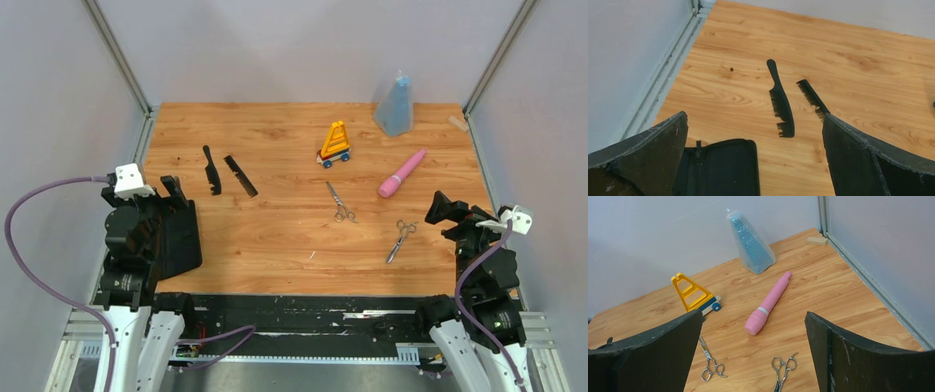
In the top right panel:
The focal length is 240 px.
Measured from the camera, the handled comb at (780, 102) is 50.3 cm away.
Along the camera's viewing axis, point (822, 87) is 53.6 cm out.
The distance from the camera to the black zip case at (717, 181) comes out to 38.3 cm.
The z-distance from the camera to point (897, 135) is 48.4 cm.
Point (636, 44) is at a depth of 46.3 cm.
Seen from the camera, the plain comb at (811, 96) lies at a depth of 51.9 cm.
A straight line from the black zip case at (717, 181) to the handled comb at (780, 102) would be 20.6 cm long.
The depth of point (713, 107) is 48.1 cm.
